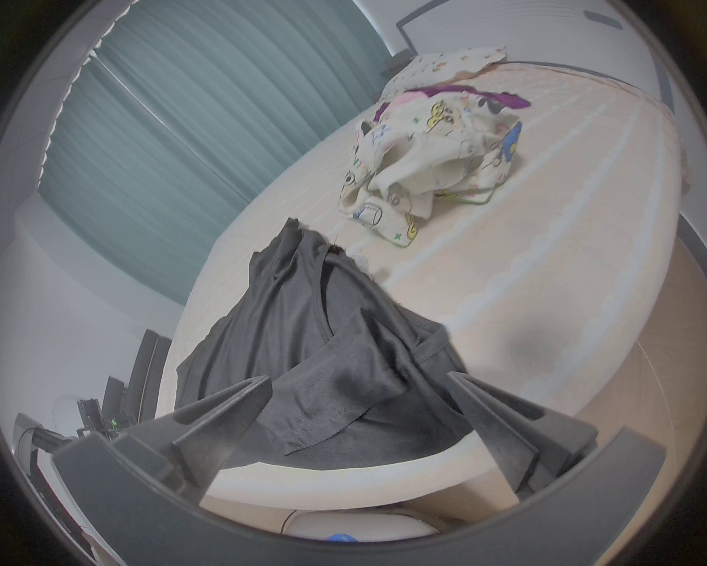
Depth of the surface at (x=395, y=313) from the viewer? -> About 0.160 metres from the camera.
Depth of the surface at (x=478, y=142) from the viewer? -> About 0.150 metres from the camera.
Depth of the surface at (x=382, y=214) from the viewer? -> About 0.191 metres from the camera.
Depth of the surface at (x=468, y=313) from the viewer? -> About 0.134 metres from the camera.
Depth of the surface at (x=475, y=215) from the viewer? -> About 0.177 metres from the camera.
